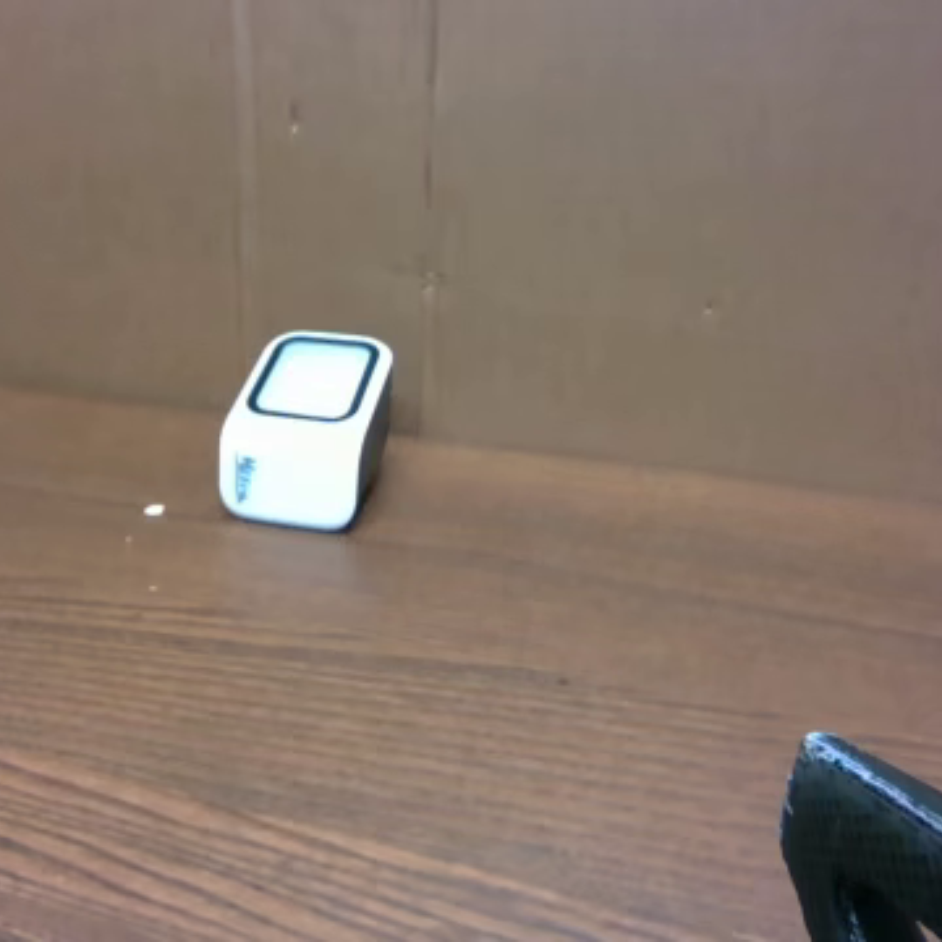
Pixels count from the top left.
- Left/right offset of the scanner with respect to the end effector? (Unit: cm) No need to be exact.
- left 4 centimeters
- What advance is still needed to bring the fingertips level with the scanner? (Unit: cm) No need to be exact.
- 40 centimeters
